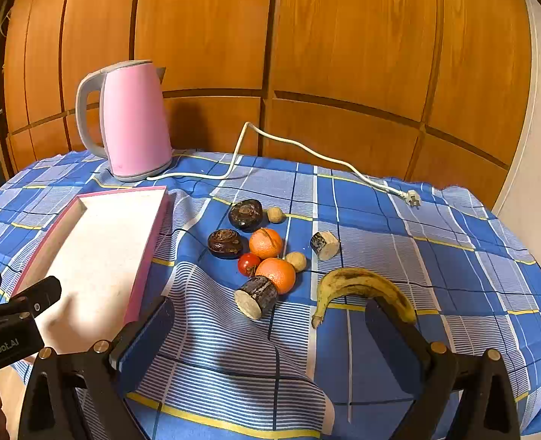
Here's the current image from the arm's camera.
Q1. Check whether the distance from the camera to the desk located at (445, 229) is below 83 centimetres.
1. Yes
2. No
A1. 1

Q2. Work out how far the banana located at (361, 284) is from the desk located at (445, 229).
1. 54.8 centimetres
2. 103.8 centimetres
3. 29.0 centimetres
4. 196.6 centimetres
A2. 3

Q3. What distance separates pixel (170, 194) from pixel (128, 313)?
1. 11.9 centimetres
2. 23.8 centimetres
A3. 2

